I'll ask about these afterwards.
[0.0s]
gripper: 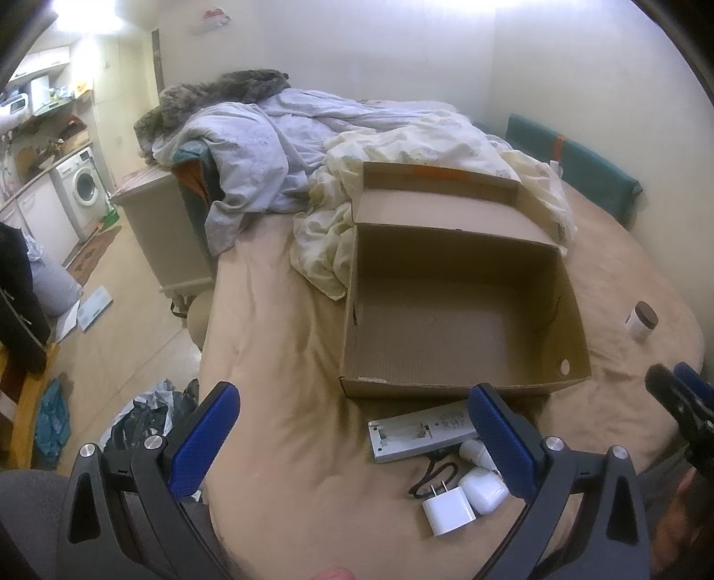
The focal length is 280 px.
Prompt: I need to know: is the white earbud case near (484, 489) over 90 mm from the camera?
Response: yes

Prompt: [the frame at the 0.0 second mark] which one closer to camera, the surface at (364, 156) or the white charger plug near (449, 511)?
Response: the white charger plug near (449, 511)

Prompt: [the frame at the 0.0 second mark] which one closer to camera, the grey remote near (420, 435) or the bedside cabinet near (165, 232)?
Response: the grey remote

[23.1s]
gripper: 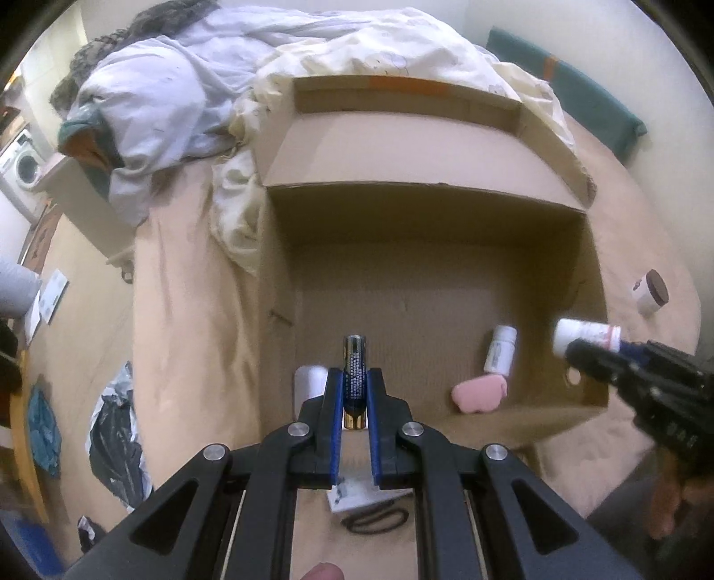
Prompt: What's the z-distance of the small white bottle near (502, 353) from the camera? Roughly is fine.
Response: 232 mm

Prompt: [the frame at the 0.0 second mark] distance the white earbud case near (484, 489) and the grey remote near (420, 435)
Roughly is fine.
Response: 96 mm

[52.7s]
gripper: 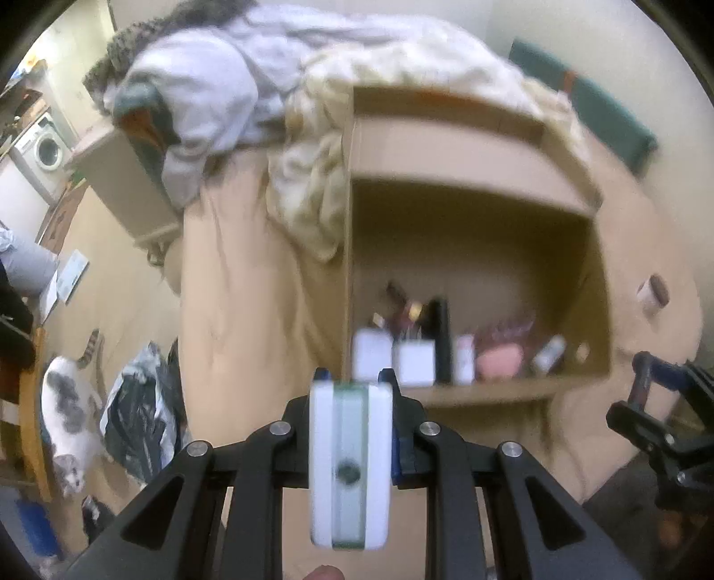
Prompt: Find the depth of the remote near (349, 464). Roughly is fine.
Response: 63 mm

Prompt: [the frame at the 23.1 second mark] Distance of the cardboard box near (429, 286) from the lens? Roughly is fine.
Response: 267 mm

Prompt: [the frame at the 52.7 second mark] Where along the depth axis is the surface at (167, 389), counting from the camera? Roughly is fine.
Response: 493 mm

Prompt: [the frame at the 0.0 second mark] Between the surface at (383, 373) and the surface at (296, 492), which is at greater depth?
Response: the surface at (383, 373)

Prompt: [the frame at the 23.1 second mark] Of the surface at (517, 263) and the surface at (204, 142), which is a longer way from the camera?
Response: the surface at (204, 142)

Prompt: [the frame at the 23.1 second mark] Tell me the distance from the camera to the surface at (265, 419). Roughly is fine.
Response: 144 mm

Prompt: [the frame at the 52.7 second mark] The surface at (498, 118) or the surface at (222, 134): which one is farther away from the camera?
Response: the surface at (222, 134)

